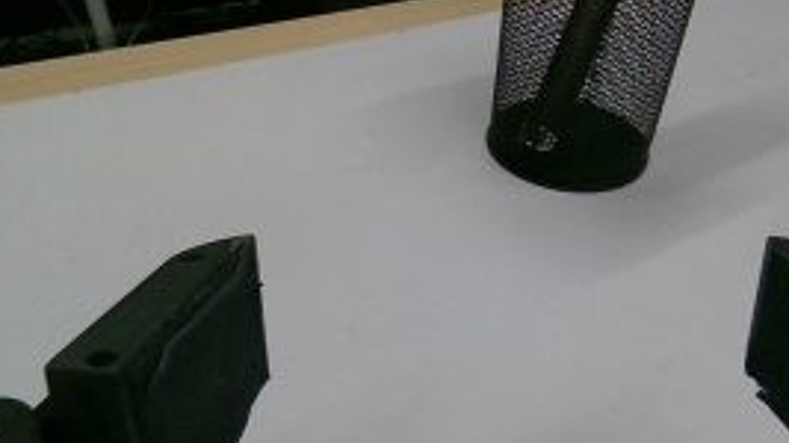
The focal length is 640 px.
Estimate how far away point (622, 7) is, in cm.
24.7
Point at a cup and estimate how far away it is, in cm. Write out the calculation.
Location: (601, 69)
Edge pixels: (501, 43), (675, 57)
Size in pixels = sqrt((675 - 501)^2 + (57 - 43)^2) = 175 px
True size: about 7.5 cm
Depth = focal length * true size / size in pixels = 640 * 7.5 / 175 = 27.4 cm
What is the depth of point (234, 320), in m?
0.090
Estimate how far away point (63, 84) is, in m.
0.385
